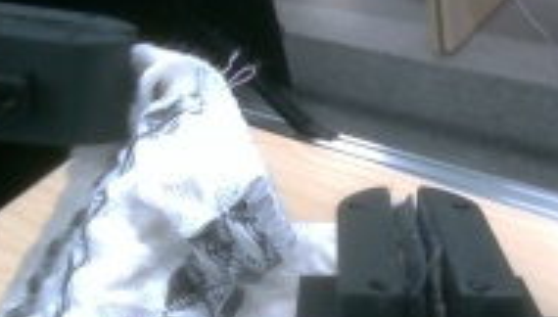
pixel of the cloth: (162, 271)
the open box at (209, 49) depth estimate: not in this picture
